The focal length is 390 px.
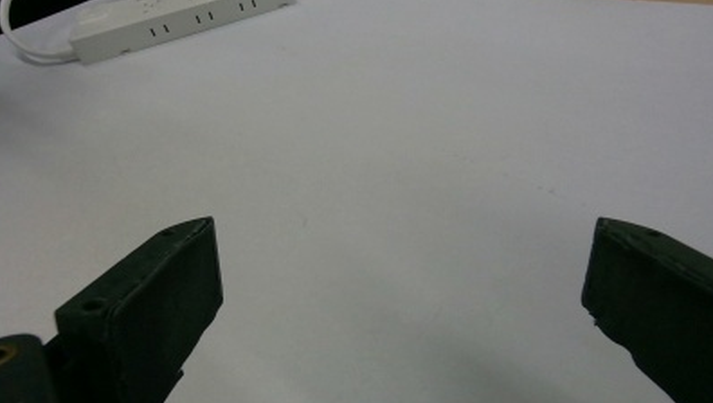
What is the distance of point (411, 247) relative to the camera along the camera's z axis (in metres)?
0.169

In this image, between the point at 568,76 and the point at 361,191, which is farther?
the point at 568,76

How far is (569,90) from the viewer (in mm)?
232

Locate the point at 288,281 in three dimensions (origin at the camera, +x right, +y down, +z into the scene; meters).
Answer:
(-0.028, 0.034, 0.166)

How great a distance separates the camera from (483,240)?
0.166 metres

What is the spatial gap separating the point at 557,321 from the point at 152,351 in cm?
12.8

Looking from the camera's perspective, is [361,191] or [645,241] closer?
[645,241]

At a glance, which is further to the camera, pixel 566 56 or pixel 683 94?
pixel 566 56

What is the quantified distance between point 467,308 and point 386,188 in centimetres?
7.5

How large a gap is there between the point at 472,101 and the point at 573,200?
0.093m

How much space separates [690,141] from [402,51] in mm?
190

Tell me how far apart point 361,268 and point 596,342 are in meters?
0.089

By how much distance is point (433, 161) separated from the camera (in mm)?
206

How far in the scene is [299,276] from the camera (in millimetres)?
167

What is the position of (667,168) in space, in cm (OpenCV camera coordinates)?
(14.5, -1.6, 17.9)

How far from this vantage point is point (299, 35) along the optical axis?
0.348 meters

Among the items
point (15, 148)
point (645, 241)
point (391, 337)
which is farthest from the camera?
point (15, 148)

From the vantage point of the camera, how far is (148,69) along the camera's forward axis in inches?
13.50

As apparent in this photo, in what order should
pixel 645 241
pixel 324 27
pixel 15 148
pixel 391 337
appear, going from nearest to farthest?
pixel 645 241 → pixel 391 337 → pixel 15 148 → pixel 324 27

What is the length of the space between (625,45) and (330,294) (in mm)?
260

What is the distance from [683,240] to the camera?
0.151 metres

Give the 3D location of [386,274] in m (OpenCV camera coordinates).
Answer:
(0.012, 0.030, 0.162)

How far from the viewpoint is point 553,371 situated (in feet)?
0.412
